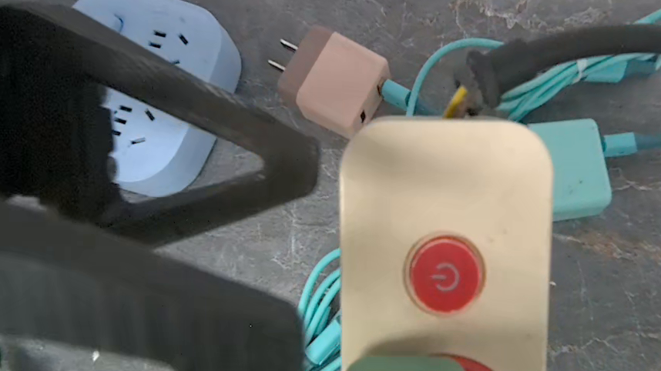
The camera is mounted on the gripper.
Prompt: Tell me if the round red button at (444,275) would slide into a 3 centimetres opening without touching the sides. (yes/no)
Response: yes

